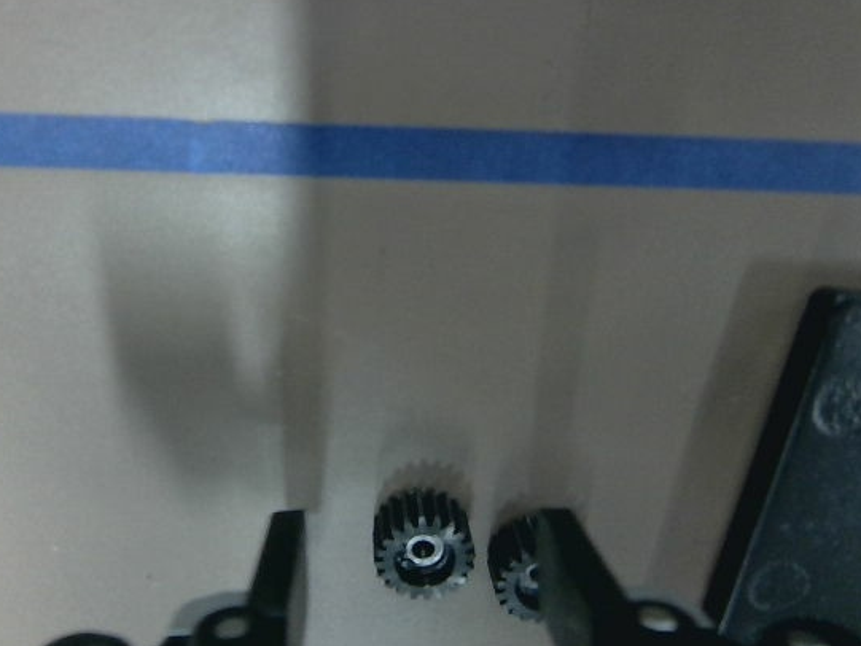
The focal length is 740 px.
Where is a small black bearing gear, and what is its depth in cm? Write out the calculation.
Location: (420, 525)
Edge pixels: (423, 489), (423, 597)
Size in the image = 597 - 489 = 108 px
True size ≈ 2.4 cm
Depth = focal length · true size / size in the image = 740 · 2.4 / 108 = 16.4 cm
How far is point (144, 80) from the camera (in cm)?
13.3
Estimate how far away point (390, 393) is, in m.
0.15
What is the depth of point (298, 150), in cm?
13.8
